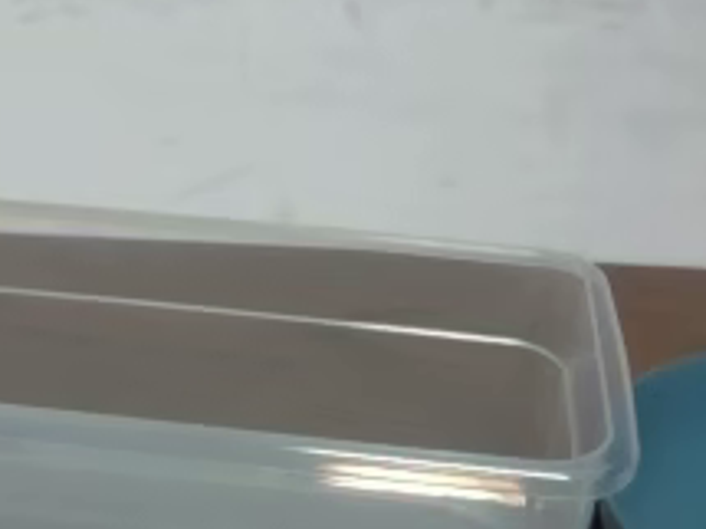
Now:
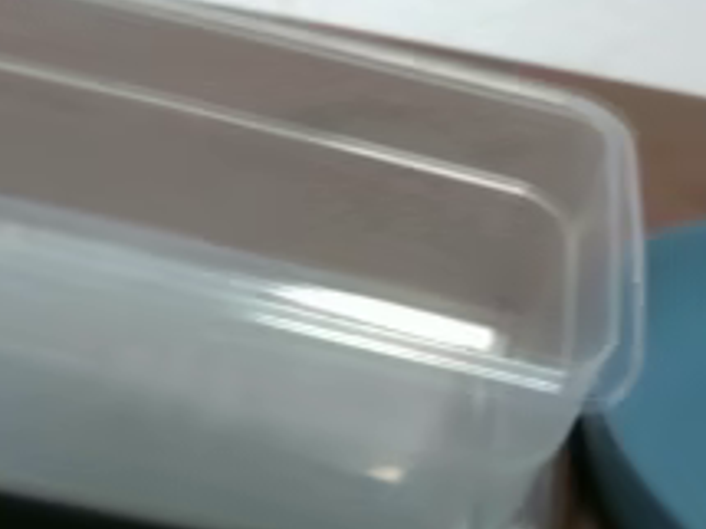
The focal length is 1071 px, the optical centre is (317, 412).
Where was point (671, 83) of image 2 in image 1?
[652, 258]
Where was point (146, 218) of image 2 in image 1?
[174, 418]
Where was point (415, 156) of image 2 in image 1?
[413, 324]
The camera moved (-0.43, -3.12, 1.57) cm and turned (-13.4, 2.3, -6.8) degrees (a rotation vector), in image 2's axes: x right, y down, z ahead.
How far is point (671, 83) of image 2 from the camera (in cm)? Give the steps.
Match in image 1: (652, 258)
Lens distortion: small
Without the rotation = (652, 258) rotated by (13.4, -2.3, 6.8) degrees = (655, 34)
Parallax in y = 34 - 83 = -49 px
Pixels from centre = 34 - 412 = -378 px
Depth = (focal length * move down - pixels from centre * move ahead) / parallax = (1071 * (-3.12) - (-378) * 1.57) / (-49) = (-3341.52 - (-593.46)) / (-49) = -2748.06 / (-49) = 56.1 cm
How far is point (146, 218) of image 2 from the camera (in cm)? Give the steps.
Match in image 1: (174, 418)
Lens distortion: small
Without the rotation = (174, 418) rotated by (13.4, -2.3, 6.8) degrees = (141, 142)
Parallax in y = 142 - 218 = -76 px
Pixels from centre = 142 - 412 = -270 px
Depth = (focal length * move down - pixels from centre * move ahead) / parallax = (1071 * (-3.12) - (-270) * 1.57) / (-76) = (-3341.52 - (-423.9)) / (-76) = -2917.62 / (-76) = 38.4 cm
